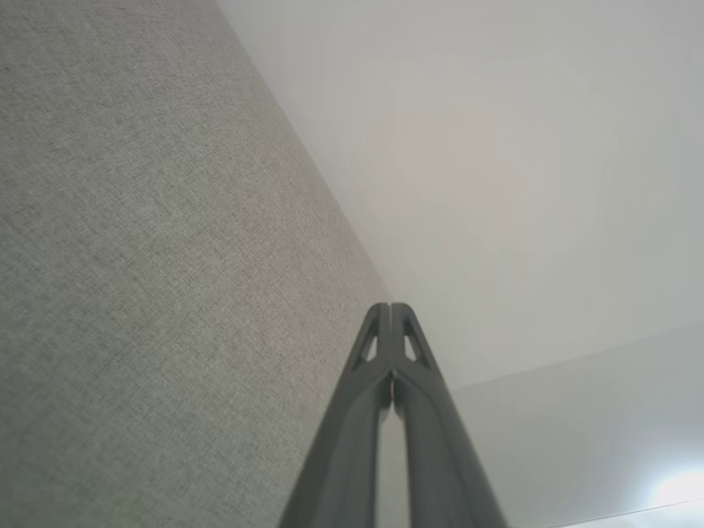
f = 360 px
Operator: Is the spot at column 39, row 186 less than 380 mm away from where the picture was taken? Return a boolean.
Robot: True
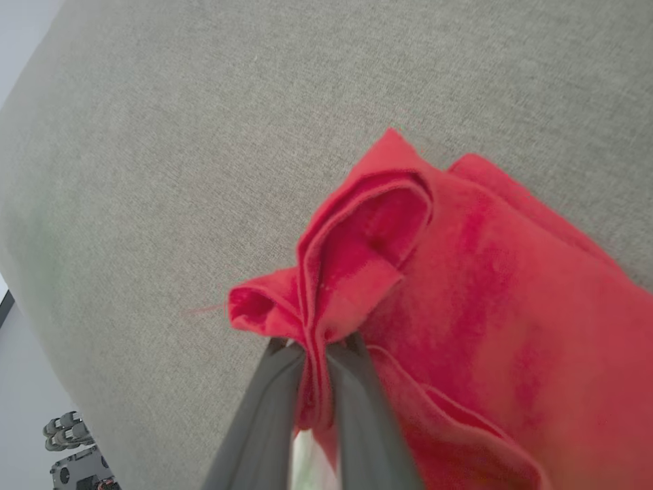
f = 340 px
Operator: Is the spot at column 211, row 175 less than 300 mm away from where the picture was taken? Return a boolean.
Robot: True
